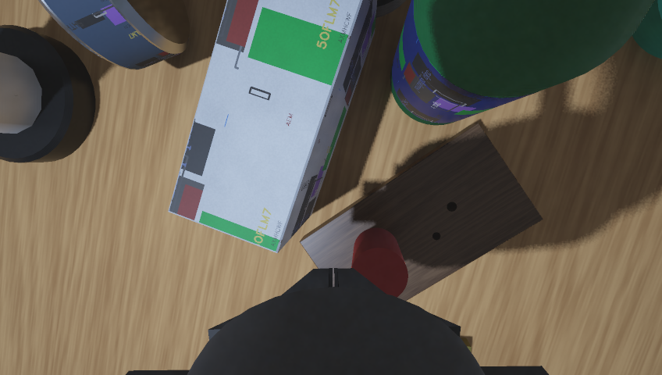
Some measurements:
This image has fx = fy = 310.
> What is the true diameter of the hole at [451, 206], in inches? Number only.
0.2
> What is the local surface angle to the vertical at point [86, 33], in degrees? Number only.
37
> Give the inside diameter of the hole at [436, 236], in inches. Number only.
0.2
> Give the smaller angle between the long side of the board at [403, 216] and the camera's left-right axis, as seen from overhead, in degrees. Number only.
35
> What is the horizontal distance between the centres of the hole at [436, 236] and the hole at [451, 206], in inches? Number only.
0.8
